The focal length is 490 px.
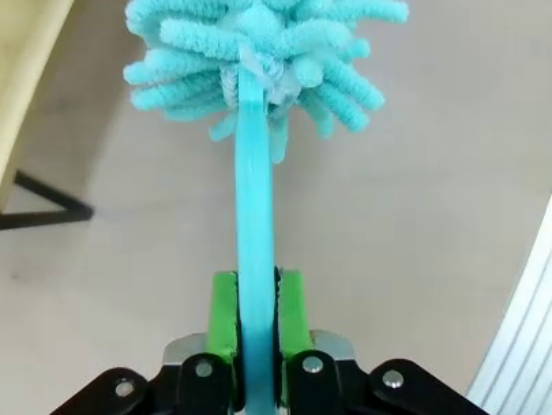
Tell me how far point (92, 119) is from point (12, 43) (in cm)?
16.6

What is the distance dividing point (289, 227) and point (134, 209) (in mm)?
137

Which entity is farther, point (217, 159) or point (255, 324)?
point (217, 159)

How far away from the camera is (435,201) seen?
16.42 inches

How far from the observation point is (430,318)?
41.9 centimetres

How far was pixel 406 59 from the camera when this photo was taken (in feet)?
1.36

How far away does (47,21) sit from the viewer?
25.8cm

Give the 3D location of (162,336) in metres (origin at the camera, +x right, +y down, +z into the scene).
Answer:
(-0.099, 0.116, 0.424)

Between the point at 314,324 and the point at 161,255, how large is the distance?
14.5cm

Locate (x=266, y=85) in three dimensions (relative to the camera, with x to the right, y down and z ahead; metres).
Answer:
(-0.002, -0.029, 0.117)

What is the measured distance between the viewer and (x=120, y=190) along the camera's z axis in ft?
1.39

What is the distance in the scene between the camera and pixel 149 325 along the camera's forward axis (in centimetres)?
42.5

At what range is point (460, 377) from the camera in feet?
1.37

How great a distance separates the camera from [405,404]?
0.300 feet

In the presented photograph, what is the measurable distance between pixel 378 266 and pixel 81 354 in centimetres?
28.3

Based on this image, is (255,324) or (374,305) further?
(374,305)

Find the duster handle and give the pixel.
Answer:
(255, 208)
